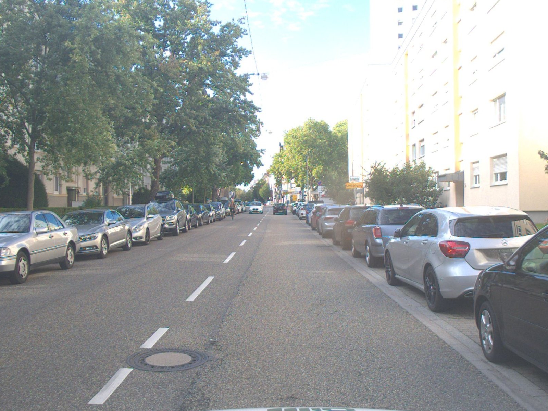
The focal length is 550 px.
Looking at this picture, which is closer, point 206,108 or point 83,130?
point 83,130

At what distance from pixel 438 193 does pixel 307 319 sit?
30.7 metres

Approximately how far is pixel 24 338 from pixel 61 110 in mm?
18685

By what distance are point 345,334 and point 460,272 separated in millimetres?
2024

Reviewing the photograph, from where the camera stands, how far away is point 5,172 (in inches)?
1053

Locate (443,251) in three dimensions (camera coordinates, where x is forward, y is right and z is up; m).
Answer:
(7.77, 2.39, -0.62)

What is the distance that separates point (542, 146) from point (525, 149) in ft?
2.34

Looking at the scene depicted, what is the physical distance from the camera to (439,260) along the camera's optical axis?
25.6 feet

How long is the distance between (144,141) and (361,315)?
36.6 m

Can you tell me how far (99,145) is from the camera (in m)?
23.1

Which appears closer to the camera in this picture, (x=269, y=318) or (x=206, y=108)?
(x=269, y=318)

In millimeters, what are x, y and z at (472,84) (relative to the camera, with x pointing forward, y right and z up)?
(30671, 11063, 6440)

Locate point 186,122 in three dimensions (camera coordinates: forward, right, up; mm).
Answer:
(43297, -6815, 6167)

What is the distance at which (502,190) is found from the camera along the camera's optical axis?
2607 centimetres

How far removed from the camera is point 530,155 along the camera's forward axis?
23869 mm

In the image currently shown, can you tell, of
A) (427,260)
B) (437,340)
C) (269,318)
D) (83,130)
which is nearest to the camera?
(437,340)

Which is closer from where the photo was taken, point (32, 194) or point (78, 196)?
point (32, 194)

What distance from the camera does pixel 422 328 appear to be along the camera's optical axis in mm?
6830

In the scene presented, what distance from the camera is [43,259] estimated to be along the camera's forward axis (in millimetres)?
12076

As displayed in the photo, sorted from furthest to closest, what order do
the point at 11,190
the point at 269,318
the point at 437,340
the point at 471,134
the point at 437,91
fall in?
the point at 437,91, the point at 471,134, the point at 11,190, the point at 269,318, the point at 437,340

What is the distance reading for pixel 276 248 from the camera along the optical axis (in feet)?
63.6

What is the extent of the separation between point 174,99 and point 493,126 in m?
24.9

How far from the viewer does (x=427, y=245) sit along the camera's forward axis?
8301 mm
